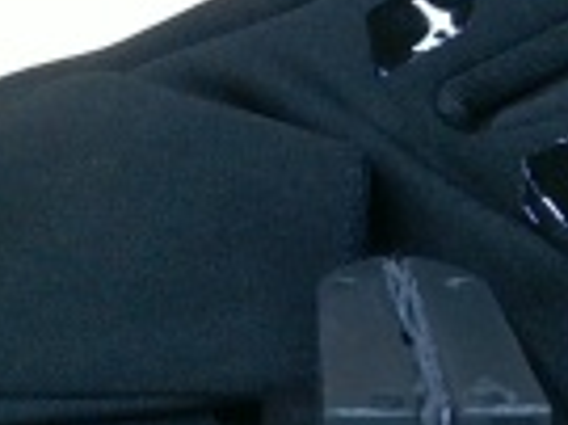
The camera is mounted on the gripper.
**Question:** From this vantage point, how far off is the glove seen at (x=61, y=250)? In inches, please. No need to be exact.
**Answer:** 4 inches

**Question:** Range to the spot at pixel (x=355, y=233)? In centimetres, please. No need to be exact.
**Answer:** 11 centimetres

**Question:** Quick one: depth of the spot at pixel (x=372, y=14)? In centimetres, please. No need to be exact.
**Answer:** 13 centimetres

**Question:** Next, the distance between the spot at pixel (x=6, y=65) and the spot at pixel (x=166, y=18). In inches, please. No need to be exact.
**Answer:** 1 inch

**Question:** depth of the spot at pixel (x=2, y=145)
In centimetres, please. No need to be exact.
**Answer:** 12 centimetres

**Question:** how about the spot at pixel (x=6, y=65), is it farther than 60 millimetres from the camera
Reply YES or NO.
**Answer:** YES

